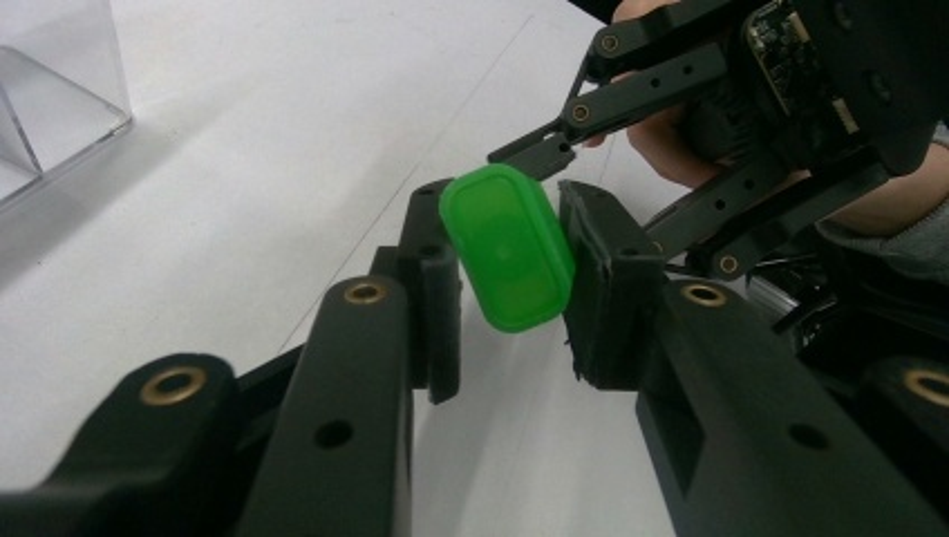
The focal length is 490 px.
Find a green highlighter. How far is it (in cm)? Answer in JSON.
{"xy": [502, 227], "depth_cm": 9.1}
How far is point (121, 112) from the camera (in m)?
0.185
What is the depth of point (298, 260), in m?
0.186
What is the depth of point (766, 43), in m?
0.138
